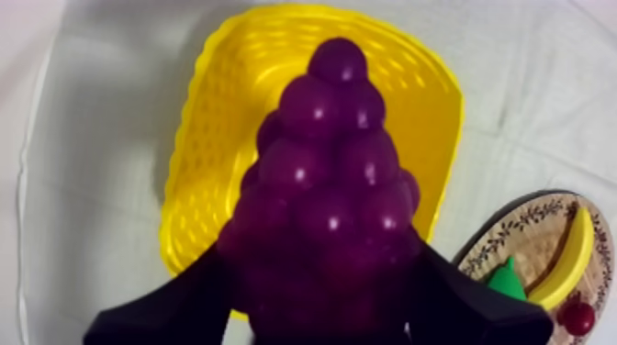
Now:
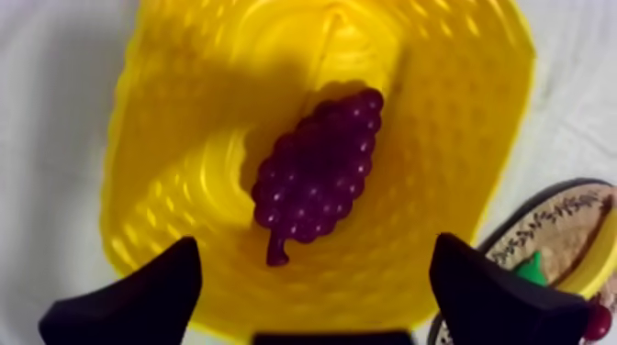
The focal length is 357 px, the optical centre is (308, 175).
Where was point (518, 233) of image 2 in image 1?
[489, 241]
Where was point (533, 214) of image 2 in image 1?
[501, 224]
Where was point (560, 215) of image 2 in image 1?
[527, 223]
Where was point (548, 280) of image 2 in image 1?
[526, 282]
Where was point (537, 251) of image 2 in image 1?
[510, 257]
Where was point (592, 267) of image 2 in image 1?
[565, 266]
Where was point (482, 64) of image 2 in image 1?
[429, 108]
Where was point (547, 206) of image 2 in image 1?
[513, 216]
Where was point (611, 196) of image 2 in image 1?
[574, 203]
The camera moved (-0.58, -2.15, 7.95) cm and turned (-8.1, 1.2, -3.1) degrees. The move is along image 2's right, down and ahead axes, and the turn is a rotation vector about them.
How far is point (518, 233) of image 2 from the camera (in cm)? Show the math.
Match in image 1: (489, 241)
Lens distortion: too large to triangulate
Depth by eye ≈ 29.2 cm
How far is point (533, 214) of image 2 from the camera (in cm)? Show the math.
Match in image 1: (501, 224)
Lens distortion: too large to triangulate
Depth by eye ≈ 28.7 cm
